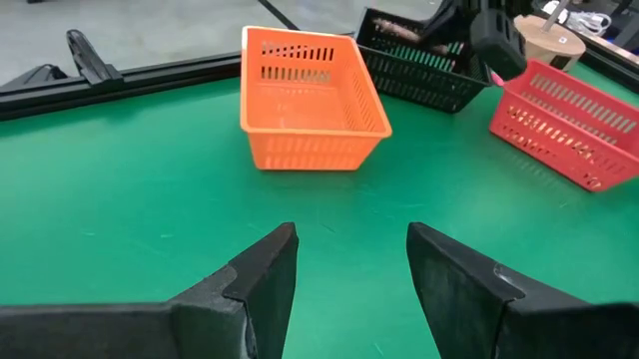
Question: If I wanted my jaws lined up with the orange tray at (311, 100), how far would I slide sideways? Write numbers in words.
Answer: left by two centimetres

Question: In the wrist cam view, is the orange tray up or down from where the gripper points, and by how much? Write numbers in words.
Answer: up by two centimetres

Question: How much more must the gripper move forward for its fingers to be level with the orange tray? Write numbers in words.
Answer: twenty-six centimetres

